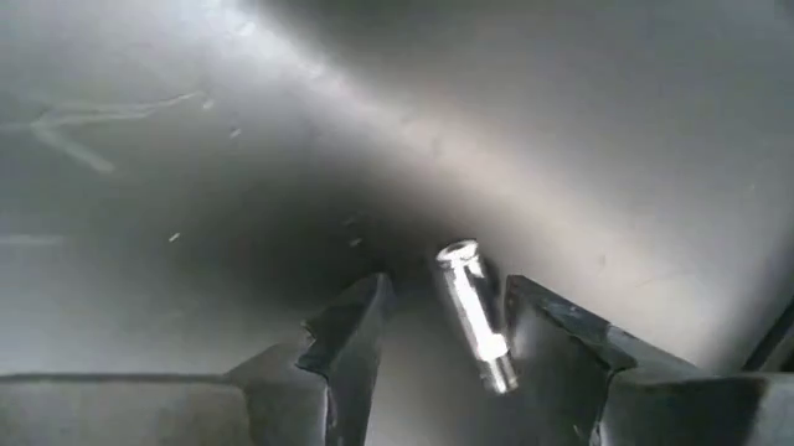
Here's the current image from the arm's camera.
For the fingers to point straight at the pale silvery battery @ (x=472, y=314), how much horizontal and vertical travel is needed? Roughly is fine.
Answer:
right: 0.01 meters and down: 0.00 meters
